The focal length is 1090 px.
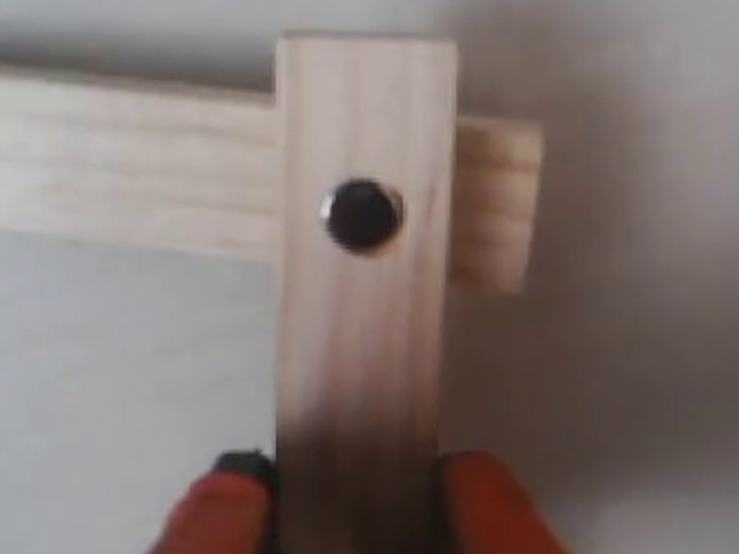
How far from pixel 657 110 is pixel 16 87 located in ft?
0.241

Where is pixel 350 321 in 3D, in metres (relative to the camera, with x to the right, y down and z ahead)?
(-0.002, 0.004, 0.105)

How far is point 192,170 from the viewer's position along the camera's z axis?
0.119 meters

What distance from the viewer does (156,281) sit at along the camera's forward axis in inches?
5.47

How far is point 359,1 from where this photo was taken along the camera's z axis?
127 millimetres

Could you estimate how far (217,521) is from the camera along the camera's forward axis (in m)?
0.098

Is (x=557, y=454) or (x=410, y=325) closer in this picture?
(x=410, y=325)

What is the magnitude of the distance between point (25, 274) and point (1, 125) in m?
0.026

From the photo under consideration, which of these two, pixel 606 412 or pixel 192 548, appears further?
pixel 606 412

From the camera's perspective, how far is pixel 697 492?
14.5 cm

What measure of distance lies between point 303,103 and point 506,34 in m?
0.038

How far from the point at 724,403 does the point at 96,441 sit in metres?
0.082

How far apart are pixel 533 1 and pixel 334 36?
3.7 centimetres

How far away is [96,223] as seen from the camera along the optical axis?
0.398ft

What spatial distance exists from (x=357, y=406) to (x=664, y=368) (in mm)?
50

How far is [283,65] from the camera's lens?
0.099 meters

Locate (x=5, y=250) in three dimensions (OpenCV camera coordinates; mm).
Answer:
(-46, -3, 138)

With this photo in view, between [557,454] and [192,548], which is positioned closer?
[192,548]

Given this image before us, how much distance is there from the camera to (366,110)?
0.328 feet

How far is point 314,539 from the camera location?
96 mm

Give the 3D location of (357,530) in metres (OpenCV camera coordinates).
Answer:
(-0.001, 0.025, 0.108)
